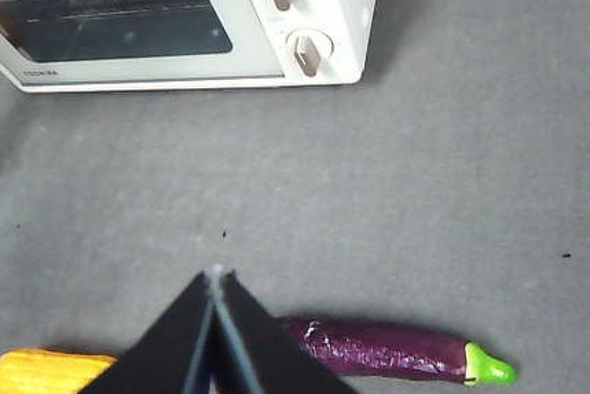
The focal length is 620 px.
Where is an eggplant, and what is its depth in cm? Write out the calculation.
Position in the image: (351, 346)
Opposite edges: (395, 376), (400, 324)
Apparent size = √((400 − 395)² + (376 − 324)²) = 52 px
True size ≈ 3.2 cm
Depth = focal length × true size ÷ apparent size = 620 × 3.2 ÷ 52 = 38.2 cm
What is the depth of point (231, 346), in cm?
10.0
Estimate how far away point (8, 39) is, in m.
0.582
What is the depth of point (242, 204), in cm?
52.2
